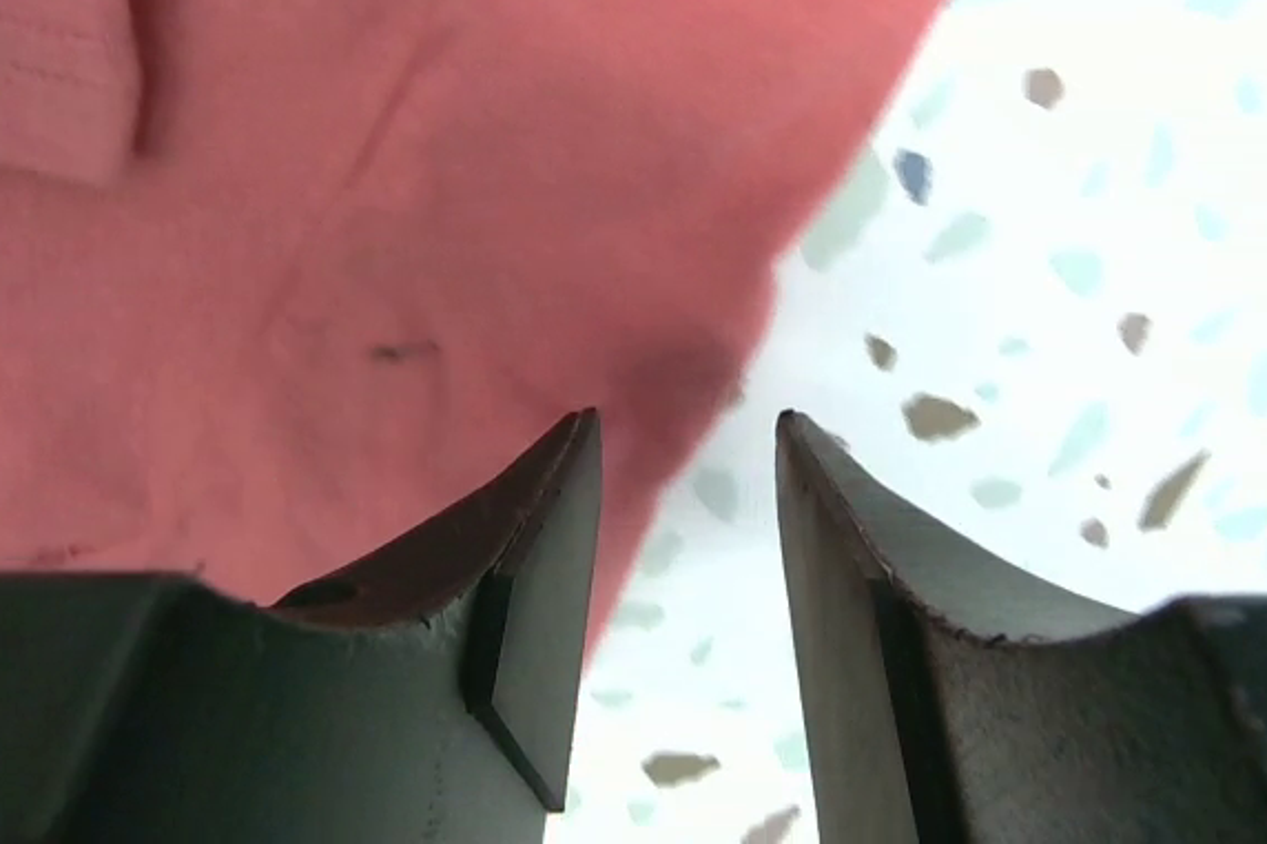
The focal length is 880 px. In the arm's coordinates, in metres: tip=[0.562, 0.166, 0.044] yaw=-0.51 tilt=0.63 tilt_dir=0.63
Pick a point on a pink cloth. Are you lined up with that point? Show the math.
Pink cloth: pixel (510, 63)
Where the gripper would land, going straight down: (651, 382)
Error right in the picture ≈ -0.023 m
Error up in the picture ≈ 0.060 m
Picture right, in the arm's axes = (cos(yaw), sin(yaw)) = (cos(-0.51), sin(-0.51)) = (0.873, -0.488)
Picture up, in the arm's axes = (-sin(yaw), cos(yaw)) = (0.488, 0.873)
Move = error right * picture right + error up * picture up = -0.023 * (0.873, -0.488) + 0.060 * (0.488, 0.873) = (0.009, 0.064) m
Goal = tip + move = (0.562, 0.166) + (0.009, 0.064) = (0.571, 0.230) m
Distance to move = sqrt(0.009^2 + 0.064^2) = 0.065 m
Lined up (within 0.02 m)? 0.065 >= 0.02, so no
